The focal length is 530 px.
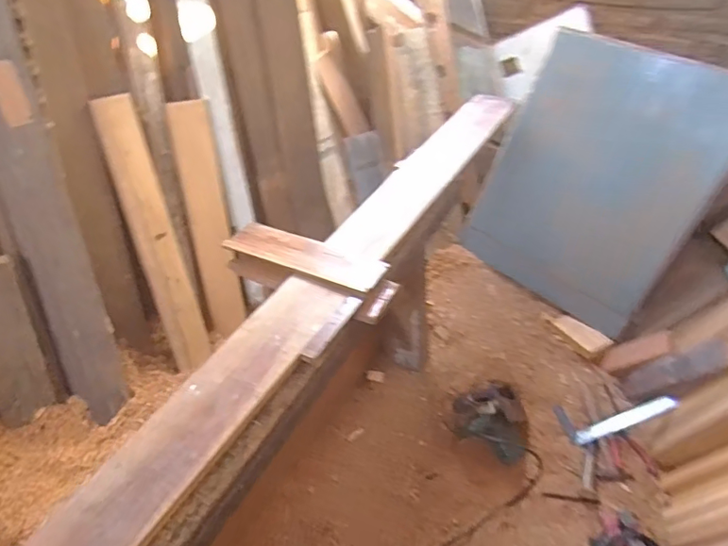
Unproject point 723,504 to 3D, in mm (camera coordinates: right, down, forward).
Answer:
(806, 528, 1285)

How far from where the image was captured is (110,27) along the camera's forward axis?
130.4 cm

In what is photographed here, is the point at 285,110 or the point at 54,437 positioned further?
the point at 285,110

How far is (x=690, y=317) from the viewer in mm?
1608

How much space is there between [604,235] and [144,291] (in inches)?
57.00

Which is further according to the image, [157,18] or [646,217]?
[646,217]

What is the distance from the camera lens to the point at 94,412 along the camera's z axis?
1.236 metres

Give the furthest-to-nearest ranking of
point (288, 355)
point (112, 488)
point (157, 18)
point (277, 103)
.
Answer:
point (277, 103) > point (157, 18) > point (288, 355) > point (112, 488)

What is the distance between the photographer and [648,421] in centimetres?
158.6

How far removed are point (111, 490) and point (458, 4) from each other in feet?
6.172

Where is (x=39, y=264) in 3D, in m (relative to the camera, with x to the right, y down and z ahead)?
(-0.737, -0.020, 1.125)

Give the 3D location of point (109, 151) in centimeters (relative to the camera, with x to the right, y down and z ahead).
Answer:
(-65.4, -31.2, 129.3)

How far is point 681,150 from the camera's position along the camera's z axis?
5.374 feet

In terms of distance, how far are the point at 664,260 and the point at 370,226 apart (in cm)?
95.3

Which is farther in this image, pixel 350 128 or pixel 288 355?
pixel 350 128

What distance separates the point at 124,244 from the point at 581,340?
1.432 m

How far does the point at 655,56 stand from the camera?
1.641 meters

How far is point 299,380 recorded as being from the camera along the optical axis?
0.994m

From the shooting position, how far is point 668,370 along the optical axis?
1.583 meters

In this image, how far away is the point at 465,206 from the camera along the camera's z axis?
207.0 centimetres

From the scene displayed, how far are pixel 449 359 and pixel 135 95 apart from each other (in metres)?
1.224

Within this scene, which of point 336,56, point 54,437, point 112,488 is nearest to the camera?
point 112,488

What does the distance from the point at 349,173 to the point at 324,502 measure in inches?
44.25
